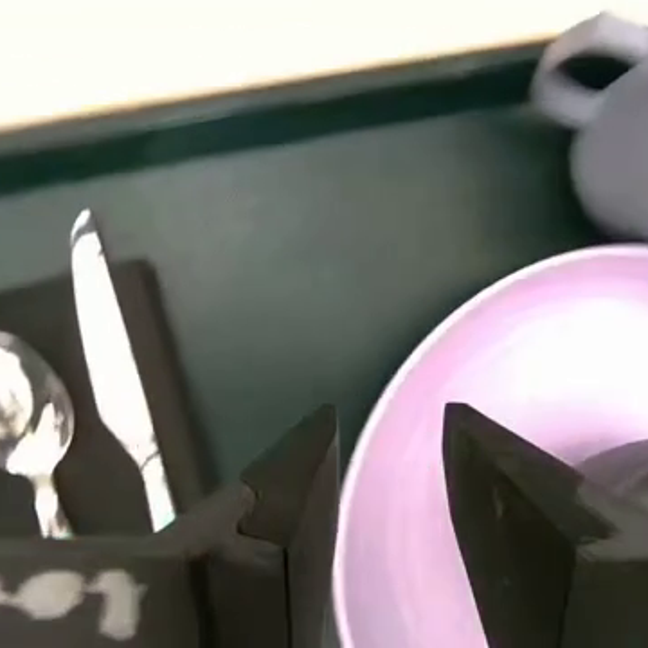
### What's the distance to the knife at <114, 377> from the camera position? Use a full sentence.
The distance from the camera to the knife at <114, 377> is 24.4 cm.

### What's the distance to the silver spoon at <13, 404> from the camera position? Use a full sentence.
The distance from the camera to the silver spoon at <13, 404> is 23.8 cm.

### Which way to the silver spoon at <13, 404> from the tool tip, left or right? Use a full sentence.
To line up with the silver spoon at <13, 404>, the gripper must shift left.

### Estimate how far the knife at <114, 377> sits to the left or right of the gripper tips. Use a full sentence.
The side offset from the fingertips to the knife at <114, 377> works out to 10.7 cm left.

